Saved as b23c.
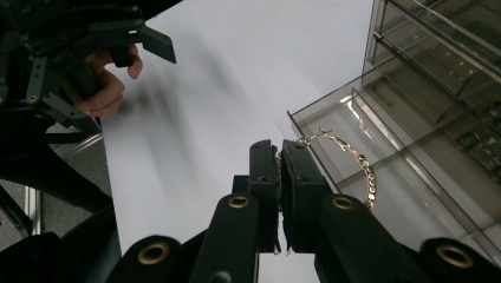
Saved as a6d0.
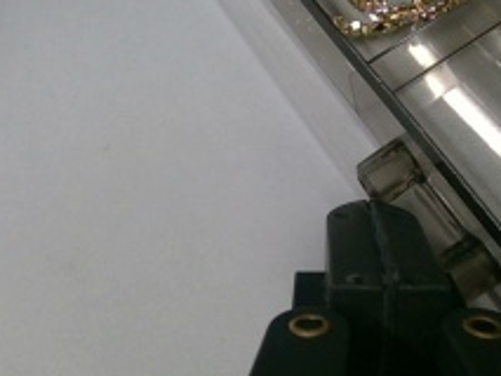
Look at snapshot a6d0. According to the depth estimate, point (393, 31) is one hundred thirty-five millimetres from the camera.
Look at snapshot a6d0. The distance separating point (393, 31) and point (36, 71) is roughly one hundred eight millimetres.
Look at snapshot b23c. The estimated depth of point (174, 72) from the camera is three hundred fifty-seven millimetres.
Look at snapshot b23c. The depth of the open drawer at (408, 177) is two hundred thirteen millimetres.
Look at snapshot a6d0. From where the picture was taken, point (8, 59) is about one hundred seventy-two millimetres away.
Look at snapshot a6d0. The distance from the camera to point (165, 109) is one hundred forty-seven millimetres.
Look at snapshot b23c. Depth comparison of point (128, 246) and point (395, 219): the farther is point (128, 246).
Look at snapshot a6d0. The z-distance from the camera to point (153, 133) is one hundred forty-five millimetres.
